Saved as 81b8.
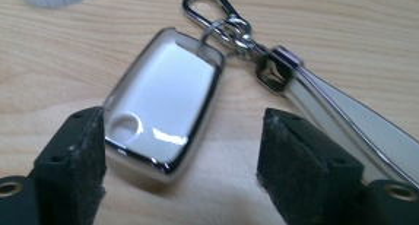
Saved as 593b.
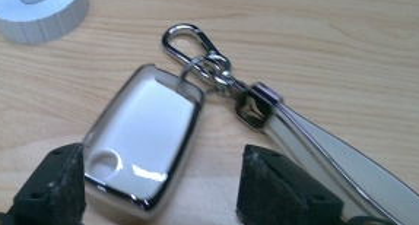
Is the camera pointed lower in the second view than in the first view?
no
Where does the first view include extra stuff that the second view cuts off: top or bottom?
bottom
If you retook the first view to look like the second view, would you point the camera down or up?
up
